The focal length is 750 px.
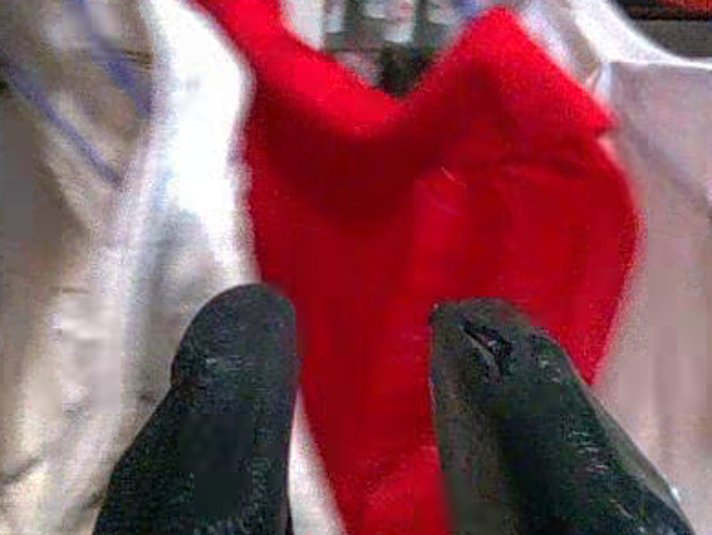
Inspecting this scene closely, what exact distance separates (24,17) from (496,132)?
0.21 meters

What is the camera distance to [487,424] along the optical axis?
0.245 ft

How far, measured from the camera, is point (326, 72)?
355mm

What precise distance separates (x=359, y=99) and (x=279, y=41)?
0.176ft

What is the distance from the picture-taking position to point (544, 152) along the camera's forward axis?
305mm

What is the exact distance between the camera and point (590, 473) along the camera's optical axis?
0.07 meters

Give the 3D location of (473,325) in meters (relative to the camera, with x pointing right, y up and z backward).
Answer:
(0.013, -0.007, -0.085)

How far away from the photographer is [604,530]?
0.06m

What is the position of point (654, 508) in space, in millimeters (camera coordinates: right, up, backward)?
(25, -20, -63)

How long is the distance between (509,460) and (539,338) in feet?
0.05

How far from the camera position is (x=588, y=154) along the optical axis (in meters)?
0.30

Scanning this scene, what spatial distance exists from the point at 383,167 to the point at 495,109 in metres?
0.06

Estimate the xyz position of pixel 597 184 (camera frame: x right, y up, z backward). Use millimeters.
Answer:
(94, 32, -298)

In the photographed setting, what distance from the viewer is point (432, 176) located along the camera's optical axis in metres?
0.34

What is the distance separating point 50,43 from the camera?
1.059 feet

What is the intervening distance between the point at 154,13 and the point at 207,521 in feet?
0.76

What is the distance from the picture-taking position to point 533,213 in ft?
1.04
